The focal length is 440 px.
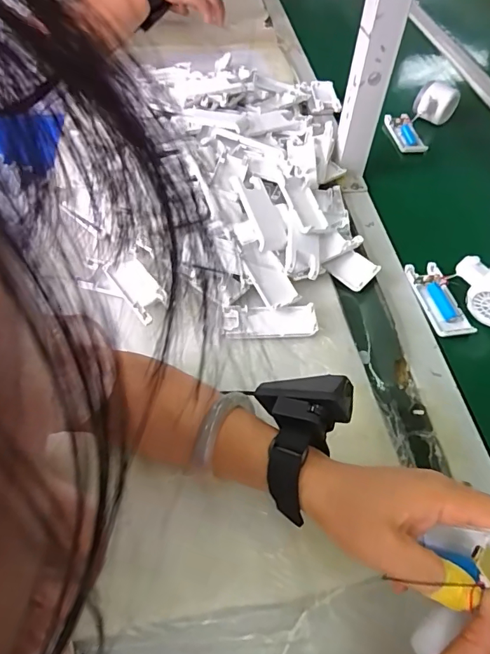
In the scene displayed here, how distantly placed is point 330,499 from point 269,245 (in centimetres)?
29.6

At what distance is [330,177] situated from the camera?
0.625m

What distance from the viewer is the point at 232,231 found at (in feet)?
1.645

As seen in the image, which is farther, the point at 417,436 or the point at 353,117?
the point at 353,117

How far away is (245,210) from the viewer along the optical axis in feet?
1.693

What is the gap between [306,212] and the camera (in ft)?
1.691

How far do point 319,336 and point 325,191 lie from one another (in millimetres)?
227

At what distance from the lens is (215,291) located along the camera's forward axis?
0.489m

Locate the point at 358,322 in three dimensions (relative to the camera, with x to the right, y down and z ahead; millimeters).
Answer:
(126, -6, 492)

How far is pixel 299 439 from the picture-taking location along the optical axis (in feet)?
1.015

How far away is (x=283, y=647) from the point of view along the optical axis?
1.042 feet

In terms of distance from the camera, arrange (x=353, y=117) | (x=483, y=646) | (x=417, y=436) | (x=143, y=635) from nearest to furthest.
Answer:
1. (x=483, y=646)
2. (x=143, y=635)
3. (x=417, y=436)
4. (x=353, y=117)

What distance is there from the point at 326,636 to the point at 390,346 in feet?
0.866

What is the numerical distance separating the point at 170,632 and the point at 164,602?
0.061 ft

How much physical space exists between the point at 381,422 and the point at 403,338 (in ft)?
0.353

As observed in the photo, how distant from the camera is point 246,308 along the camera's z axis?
0.483m

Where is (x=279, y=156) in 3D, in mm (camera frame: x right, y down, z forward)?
(47, -231, 584)

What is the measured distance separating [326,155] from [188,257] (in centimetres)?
27.6

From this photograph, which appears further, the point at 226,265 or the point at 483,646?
the point at 226,265

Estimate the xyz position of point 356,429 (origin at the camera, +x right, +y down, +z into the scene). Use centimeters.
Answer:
(10.4, 9.5, 41.9)

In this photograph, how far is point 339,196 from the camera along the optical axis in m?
0.596

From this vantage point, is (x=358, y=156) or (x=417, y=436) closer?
(x=417, y=436)

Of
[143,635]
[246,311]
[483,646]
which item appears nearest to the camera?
[483,646]
